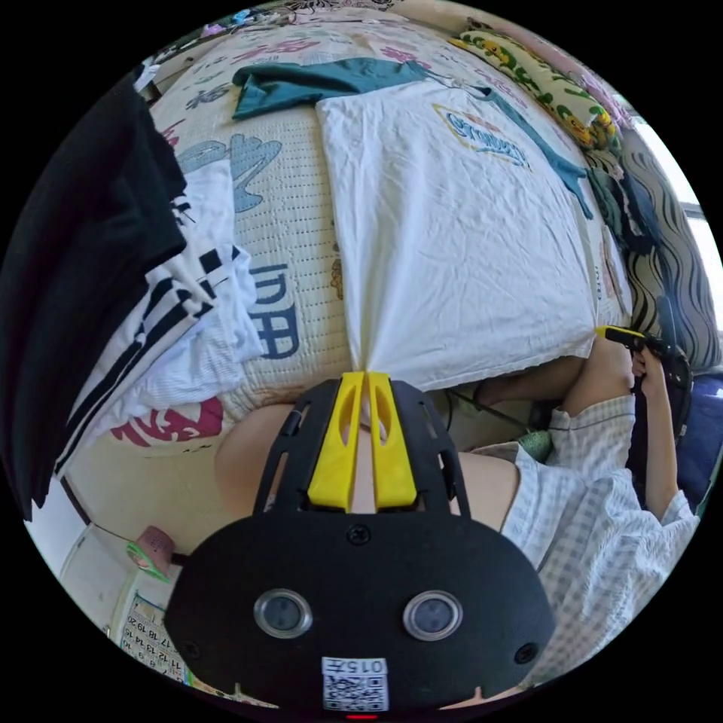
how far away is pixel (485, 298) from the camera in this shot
227 mm
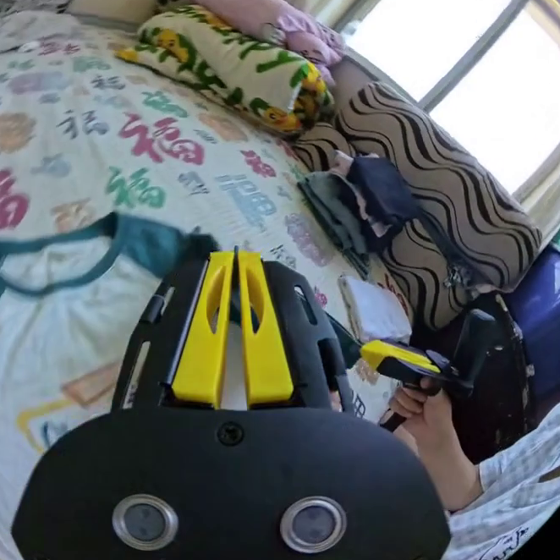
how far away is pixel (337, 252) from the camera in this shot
748 mm
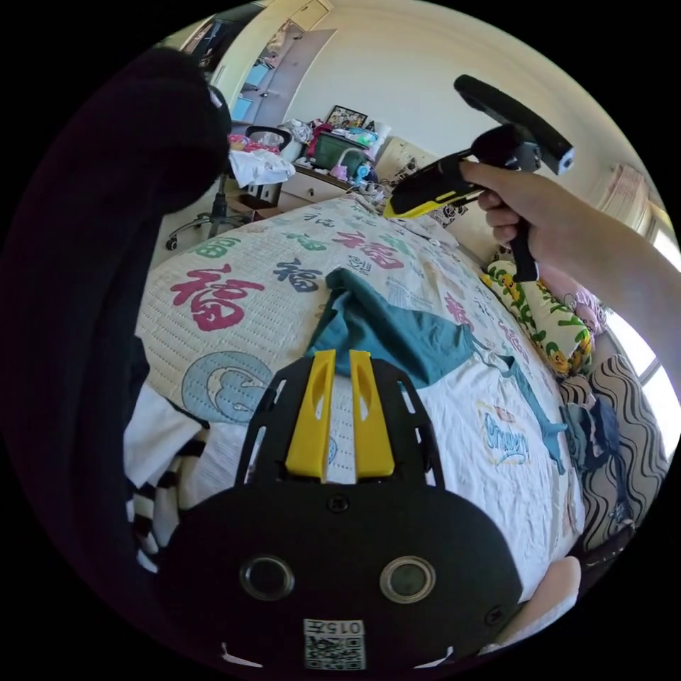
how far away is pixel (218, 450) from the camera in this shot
137 mm
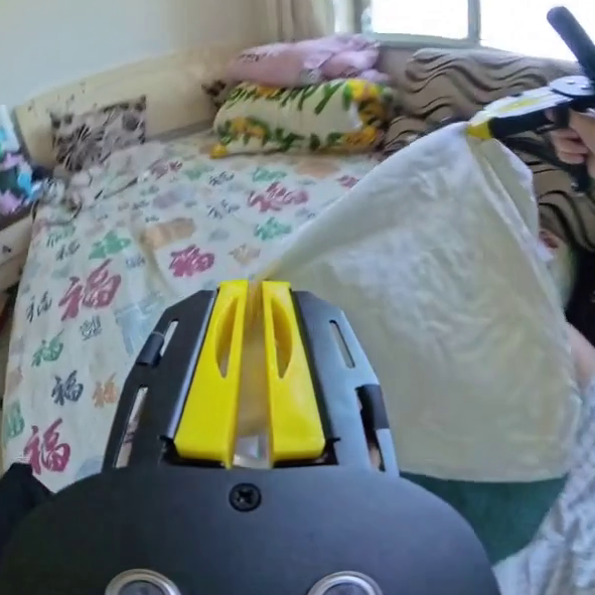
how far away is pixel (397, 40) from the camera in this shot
1178 mm
